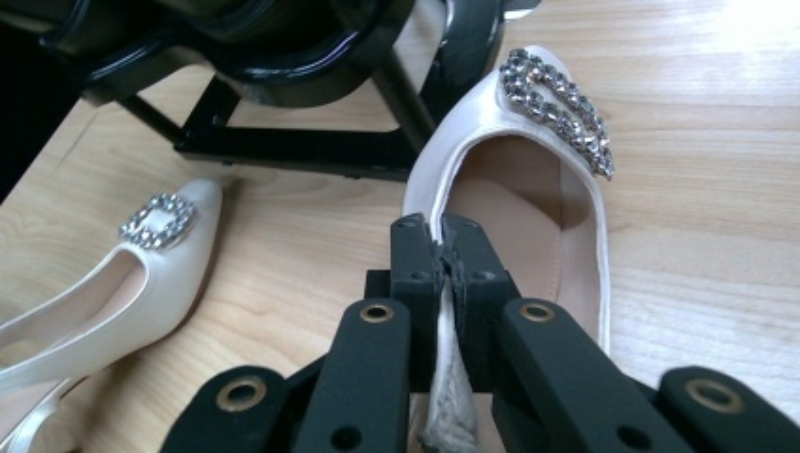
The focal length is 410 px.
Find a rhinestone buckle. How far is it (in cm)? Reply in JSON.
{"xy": [146, 238], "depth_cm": 26.0}
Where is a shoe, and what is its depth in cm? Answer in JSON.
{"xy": [148, 274], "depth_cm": 24.9}
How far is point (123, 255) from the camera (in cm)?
28.5
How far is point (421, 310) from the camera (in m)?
0.079
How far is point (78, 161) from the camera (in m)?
0.458
